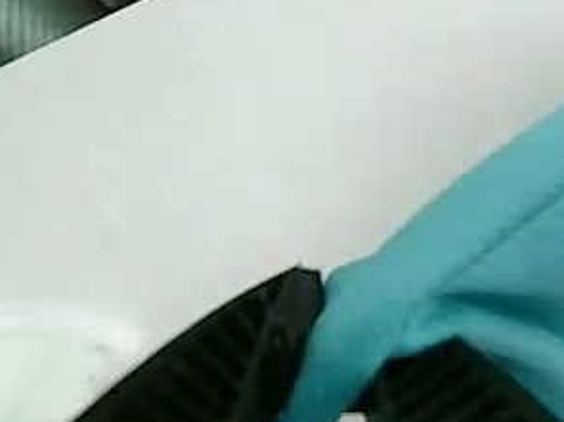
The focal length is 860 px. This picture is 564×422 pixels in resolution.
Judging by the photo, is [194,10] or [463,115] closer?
[463,115]

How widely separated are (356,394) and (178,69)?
1.467 feet

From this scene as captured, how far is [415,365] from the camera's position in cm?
11.2

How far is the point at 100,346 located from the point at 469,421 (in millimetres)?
387

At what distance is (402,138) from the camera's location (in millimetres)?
448

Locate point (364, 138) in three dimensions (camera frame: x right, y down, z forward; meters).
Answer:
(0.044, -0.039, 0.459)

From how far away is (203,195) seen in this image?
489mm

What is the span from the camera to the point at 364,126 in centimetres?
46.2

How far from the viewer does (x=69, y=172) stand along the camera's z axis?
21.30 inches

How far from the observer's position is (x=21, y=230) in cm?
53.6

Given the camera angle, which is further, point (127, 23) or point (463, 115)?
point (127, 23)

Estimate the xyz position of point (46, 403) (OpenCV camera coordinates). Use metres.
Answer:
(-0.116, 0.096, 0.450)

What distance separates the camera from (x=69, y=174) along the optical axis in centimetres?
54.0

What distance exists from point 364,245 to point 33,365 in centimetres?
18.4

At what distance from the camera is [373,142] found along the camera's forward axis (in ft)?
1.49

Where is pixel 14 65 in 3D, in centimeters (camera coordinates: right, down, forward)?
(-18.2, -10.0, 61.2)

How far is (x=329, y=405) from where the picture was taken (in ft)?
0.39

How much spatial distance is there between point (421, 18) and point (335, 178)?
10.8cm

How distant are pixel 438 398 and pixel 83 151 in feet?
1.53

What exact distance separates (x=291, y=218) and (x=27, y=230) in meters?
0.17

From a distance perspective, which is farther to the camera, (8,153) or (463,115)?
(8,153)
